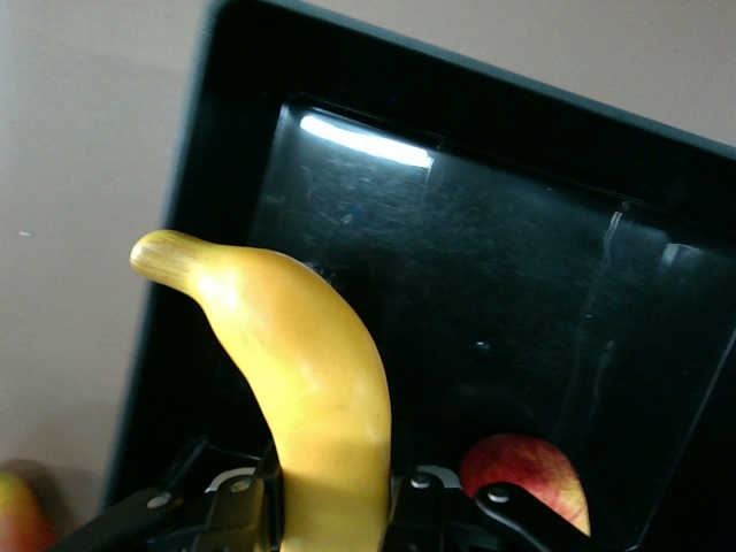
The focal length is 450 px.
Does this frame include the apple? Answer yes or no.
Yes
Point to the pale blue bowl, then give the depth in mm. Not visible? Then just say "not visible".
not visible
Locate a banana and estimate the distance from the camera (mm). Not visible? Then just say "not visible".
(311, 380), 128 mm
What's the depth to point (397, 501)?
108 mm
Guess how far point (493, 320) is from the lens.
269 mm
